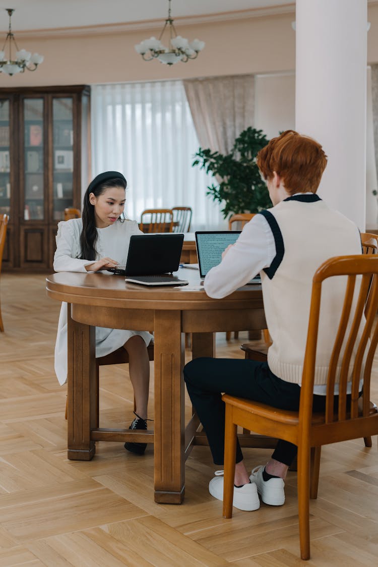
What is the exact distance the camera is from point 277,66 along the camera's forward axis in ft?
27.9

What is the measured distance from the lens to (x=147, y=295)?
2061 millimetres

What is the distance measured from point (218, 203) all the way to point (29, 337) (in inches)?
169

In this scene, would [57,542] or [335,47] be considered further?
[335,47]

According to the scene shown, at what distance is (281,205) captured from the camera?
190 cm

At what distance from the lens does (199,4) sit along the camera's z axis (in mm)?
8047

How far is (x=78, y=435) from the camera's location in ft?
8.57

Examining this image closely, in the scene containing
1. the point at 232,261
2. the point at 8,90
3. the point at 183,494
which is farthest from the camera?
the point at 8,90

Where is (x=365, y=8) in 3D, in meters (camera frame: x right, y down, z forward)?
(0.80, -1.24, 3.07)

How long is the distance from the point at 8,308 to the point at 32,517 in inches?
182

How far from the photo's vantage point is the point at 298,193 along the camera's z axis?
1.94 m

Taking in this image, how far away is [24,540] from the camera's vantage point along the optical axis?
1972 millimetres

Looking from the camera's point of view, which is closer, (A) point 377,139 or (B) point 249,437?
(B) point 249,437

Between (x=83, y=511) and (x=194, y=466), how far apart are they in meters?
0.55

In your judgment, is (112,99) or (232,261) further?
(112,99)

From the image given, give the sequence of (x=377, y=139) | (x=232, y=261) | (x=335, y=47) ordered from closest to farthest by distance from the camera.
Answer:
(x=232, y=261) < (x=335, y=47) < (x=377, y=139)

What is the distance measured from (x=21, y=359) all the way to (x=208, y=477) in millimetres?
2272

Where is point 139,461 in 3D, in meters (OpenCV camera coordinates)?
(-0.19, 0.69, 2.63)

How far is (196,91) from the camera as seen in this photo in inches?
361

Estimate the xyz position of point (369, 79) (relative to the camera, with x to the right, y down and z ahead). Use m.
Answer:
(2.18, -2.46, 8.23)

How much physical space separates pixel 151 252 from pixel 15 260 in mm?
7766

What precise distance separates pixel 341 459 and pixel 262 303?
36.7 inches

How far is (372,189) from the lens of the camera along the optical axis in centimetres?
823
